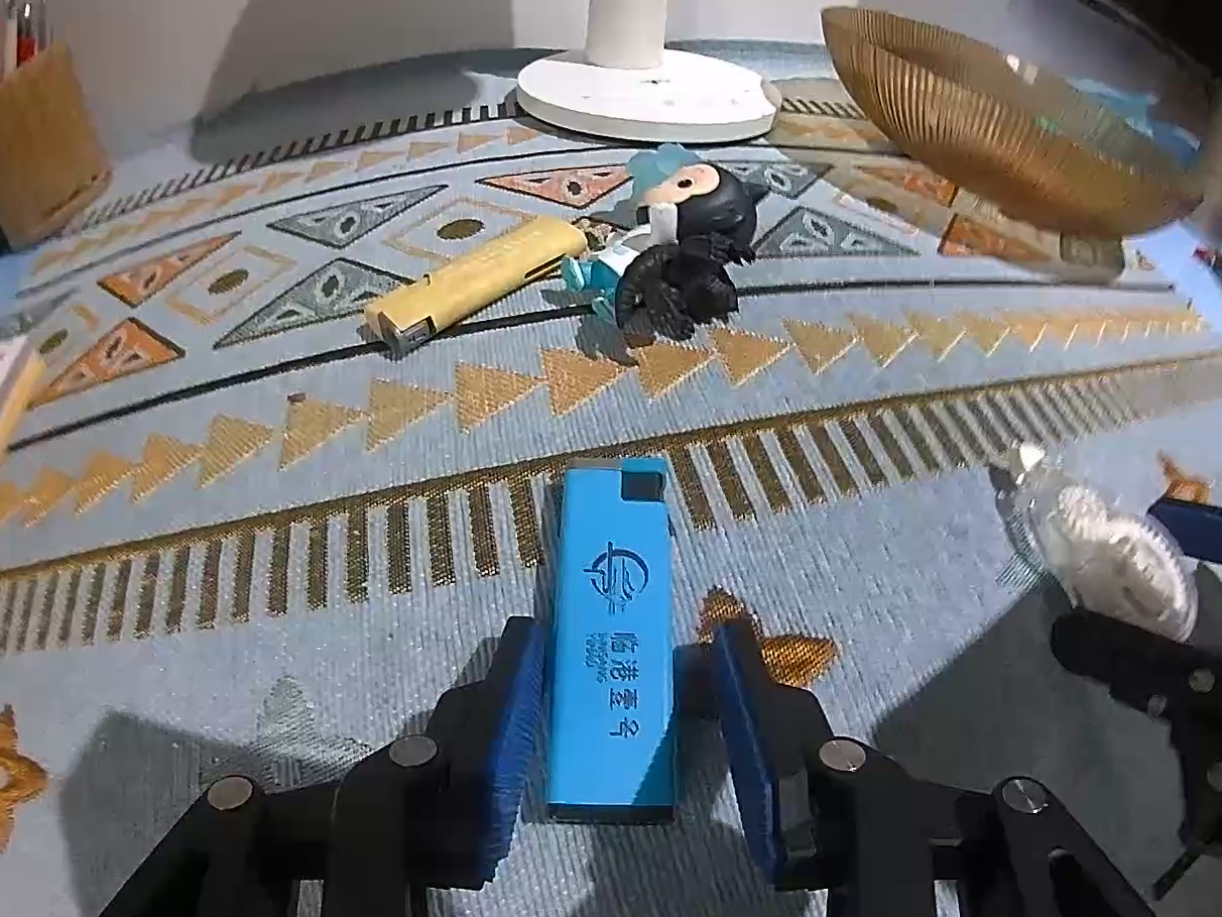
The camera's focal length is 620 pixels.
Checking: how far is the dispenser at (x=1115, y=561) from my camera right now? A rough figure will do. It's 13 centimetres away.
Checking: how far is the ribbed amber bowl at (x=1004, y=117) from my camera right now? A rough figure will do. It's 20 centimetres away.
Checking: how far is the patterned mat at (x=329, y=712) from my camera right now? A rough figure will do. It's 12 centimetres away.
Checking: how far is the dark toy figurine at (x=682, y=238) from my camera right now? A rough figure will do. It's 19 centimetres away.
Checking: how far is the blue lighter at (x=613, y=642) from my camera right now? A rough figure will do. It's 12 centimetres away.
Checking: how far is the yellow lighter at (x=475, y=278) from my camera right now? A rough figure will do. It's 19 centimetres away.
